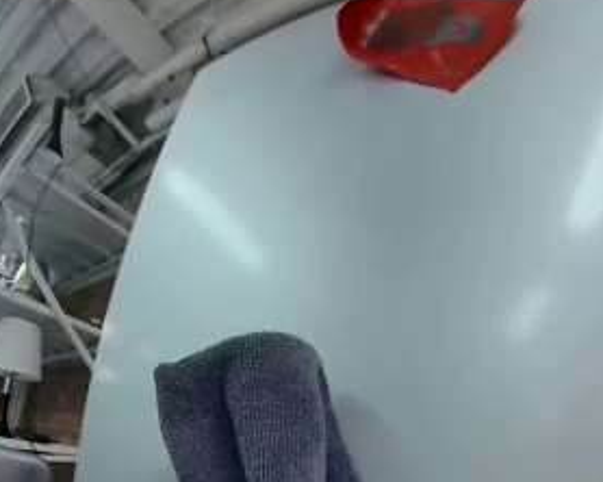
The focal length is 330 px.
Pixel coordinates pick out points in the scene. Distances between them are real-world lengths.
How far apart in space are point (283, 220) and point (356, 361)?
0.320 ft

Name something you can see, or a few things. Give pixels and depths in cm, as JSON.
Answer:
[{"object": "cloth", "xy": [263, 444], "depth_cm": 8.8}, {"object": "fridge", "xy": [580, 294], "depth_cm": 11.2}]

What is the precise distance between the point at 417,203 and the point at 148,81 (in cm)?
161.4

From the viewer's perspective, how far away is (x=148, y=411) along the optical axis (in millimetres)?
160

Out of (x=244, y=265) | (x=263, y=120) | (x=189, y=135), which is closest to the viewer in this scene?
(x=244, y=265)

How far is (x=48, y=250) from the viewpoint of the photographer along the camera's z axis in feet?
4.305

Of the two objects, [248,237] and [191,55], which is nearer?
[248,237]

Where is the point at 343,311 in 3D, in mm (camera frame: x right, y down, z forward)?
(19, 31, 148)

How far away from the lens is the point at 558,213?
0.444 ft

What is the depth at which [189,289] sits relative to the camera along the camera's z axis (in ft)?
0.655

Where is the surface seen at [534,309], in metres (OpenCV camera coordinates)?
(0.094, 0.021, 0.115)

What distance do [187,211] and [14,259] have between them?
99.2 cm

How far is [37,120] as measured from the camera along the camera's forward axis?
1.635 m

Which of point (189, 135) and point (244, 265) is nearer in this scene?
point (244, 265)

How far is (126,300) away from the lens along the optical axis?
0.741 feet

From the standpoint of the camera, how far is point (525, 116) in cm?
17.6

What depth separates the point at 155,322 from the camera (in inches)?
7.81

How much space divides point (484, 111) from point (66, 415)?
1710mm
